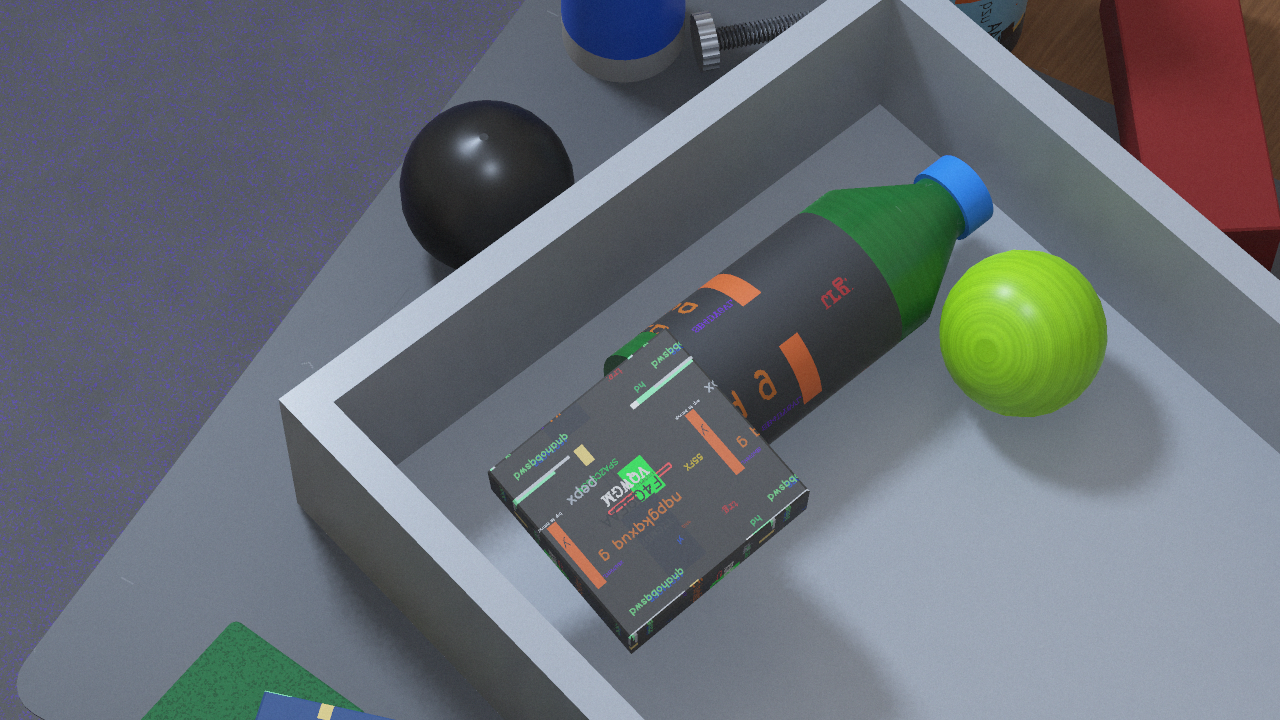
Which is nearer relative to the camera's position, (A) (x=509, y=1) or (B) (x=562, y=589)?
(B) (x=562, y=589)

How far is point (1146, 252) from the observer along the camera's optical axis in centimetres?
122.2

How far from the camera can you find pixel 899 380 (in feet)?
4.100

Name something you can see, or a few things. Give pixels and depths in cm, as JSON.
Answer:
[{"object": "bottle", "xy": [825, 293], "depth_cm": 120.0}, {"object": "ball", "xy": [479, 177], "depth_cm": 122.5}]

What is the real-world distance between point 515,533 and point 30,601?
1.051m

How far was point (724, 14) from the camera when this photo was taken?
52.92 inches

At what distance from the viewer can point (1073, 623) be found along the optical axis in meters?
1.196

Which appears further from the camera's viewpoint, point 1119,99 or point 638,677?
point 1119,99

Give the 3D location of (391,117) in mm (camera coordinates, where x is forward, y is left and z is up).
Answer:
(2405, 181, 177)

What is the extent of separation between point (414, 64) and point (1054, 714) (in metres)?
1.337

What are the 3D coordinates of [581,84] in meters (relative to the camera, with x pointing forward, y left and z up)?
(1.326, 0.023, 0.111)

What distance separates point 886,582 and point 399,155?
123.3cm

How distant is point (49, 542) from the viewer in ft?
7.287

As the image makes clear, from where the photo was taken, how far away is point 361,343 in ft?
3.850

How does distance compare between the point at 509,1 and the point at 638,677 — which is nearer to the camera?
the point at 638,677

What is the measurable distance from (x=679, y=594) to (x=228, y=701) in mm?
165

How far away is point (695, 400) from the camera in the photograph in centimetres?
114.5

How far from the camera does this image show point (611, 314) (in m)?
1.265
